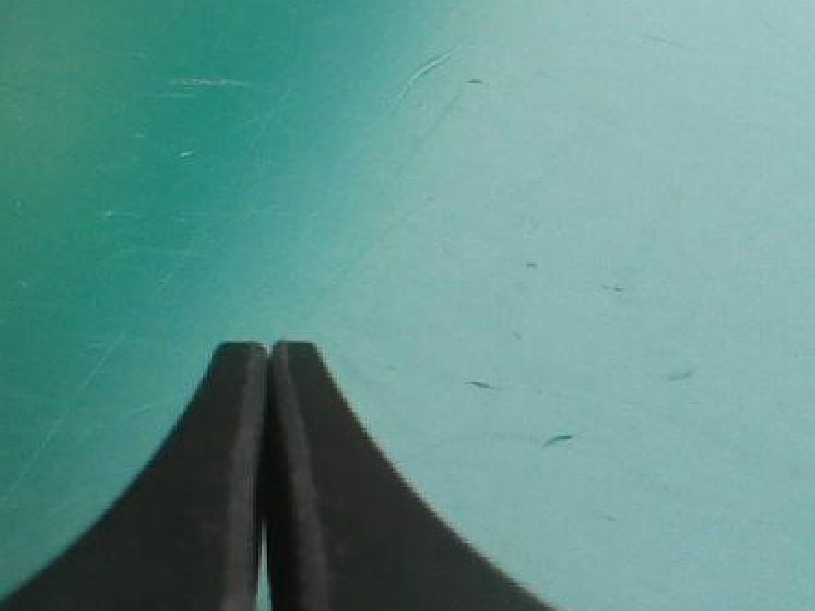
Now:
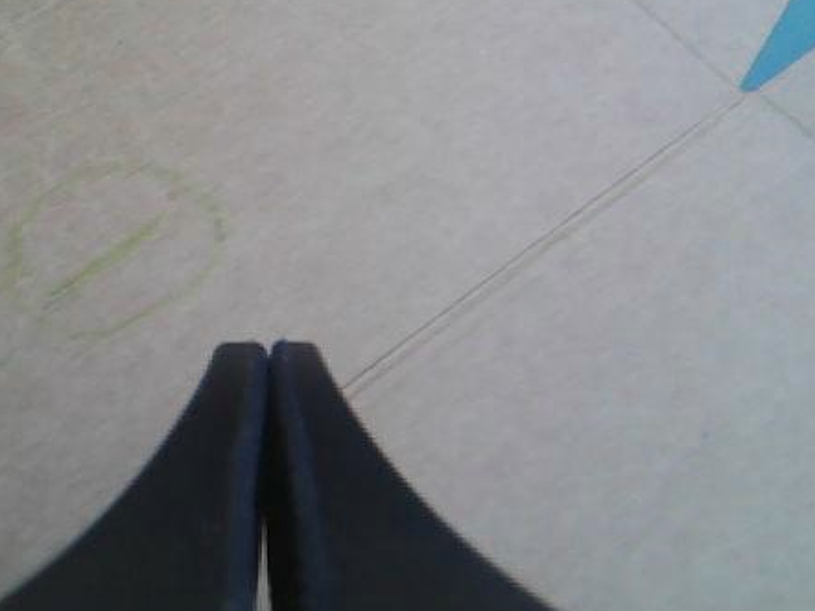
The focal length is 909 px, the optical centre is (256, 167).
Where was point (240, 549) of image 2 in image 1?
on the gripper
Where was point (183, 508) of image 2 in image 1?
on the gripper
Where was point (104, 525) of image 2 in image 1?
on the gripper
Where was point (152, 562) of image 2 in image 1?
on the gripper
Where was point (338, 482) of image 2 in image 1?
on the gripper
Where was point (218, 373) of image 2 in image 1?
on the gripper
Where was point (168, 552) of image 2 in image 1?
on the gripper
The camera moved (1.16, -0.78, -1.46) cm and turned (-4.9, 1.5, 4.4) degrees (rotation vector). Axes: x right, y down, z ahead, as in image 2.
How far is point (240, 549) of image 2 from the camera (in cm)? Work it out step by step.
Match in image 1: it moves with the camera, so can't triangulate
Estimated depth ≈ 7.4 cm
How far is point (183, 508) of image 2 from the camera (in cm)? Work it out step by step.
Match in image 1: it moves with the camera, so can't triangulate
Estimated depth ≈ 7.9 cm
